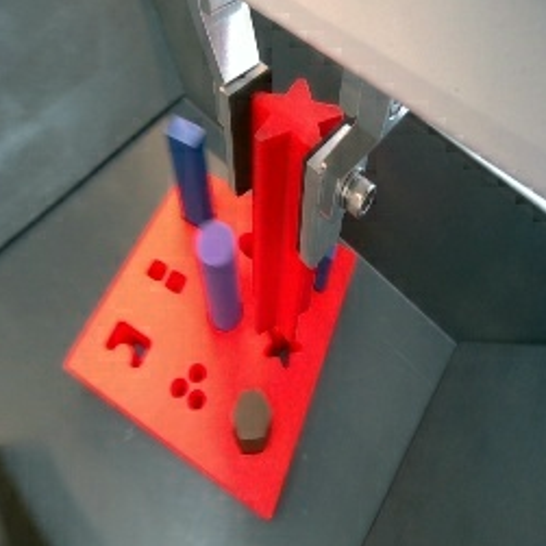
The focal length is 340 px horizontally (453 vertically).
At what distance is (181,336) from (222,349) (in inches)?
1.75

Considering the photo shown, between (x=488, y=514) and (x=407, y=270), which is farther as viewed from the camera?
(x=407, y=270)

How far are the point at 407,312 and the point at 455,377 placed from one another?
0.077 metres

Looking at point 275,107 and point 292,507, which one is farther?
point 292,507

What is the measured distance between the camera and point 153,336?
347 mm

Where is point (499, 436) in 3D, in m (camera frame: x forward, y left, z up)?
(0.315, -0.209, -0.113)

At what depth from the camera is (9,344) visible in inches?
15.21

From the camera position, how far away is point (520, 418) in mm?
313

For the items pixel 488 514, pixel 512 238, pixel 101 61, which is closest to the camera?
pixel 488 514

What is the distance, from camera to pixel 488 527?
0.276m

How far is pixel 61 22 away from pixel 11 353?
1.100 feet

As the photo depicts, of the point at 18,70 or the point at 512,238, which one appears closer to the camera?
the point at 512,238

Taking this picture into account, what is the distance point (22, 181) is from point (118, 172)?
119 mm

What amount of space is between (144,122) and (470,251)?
467mm

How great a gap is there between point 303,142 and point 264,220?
3.2cm

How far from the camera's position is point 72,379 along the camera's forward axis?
1.230 feet

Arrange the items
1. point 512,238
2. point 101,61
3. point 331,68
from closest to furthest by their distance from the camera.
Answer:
point 512,238 → point 331,68 → point 101,61

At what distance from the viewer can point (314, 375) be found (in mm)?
340

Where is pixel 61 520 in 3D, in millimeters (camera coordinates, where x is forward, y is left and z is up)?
(324, 206, -182)

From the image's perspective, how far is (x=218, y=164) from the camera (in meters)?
0.504

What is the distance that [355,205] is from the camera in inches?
4.31

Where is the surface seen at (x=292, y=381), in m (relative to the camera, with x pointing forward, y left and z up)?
(0.336, -0.019, -0.081)

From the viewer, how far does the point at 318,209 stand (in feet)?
0.383
